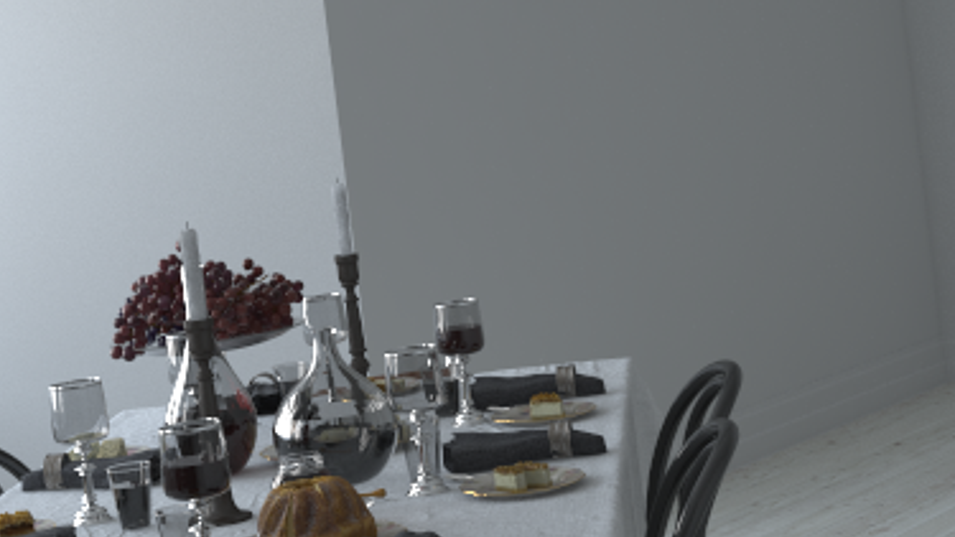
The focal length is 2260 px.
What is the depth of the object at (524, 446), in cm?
353.0
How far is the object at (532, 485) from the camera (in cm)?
327.6
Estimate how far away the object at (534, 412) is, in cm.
388.7
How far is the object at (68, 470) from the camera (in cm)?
374.0
